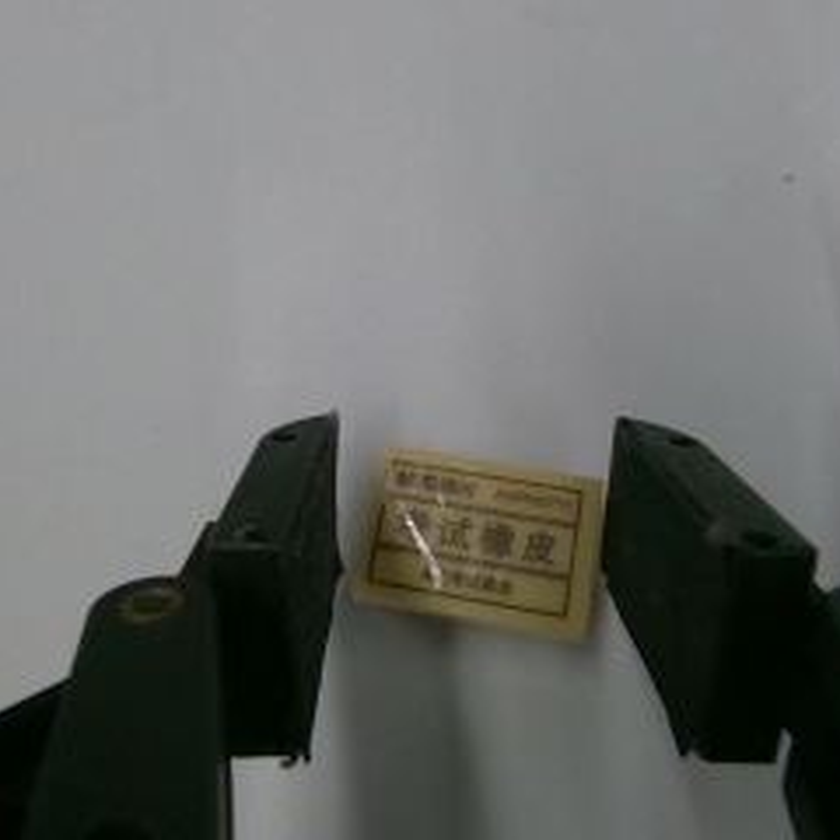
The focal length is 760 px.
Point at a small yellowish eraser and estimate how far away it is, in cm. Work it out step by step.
Location: (484, 533)
Opposite edges: (372, 520), (596, 562)
Span in pixels = √((596 - 372)² + (562 - 520)²) = 228 px
Real span ≈ 3.1 cm
Depth = focal length × real span / span in pixels = 760 × 3.1 / 228 = 10.3 cm
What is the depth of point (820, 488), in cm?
11.5
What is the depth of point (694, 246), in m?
0.13
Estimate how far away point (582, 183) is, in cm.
13.2
